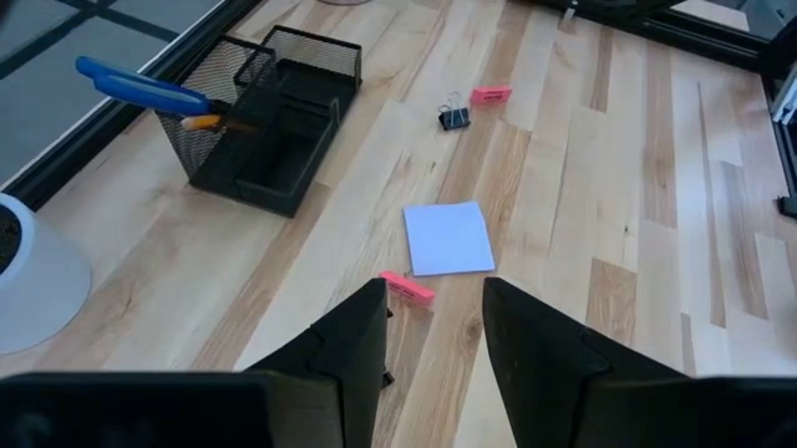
required lateral move for the blue-handled scissors at (120,82) ... left
the black binder clip at (455,116) approach depth from the fingertips (mm) ... 385
gripper lateral delta to the black binder clip at (455,116) (mm; use signs: + is right) ... 51
gripper-frame up/down to the blue-handled scissors at (120,82) (mm; use signs: + is down) ... -56
end effector to the blue-handled scissors at (120,82) axial (mm) ... 165
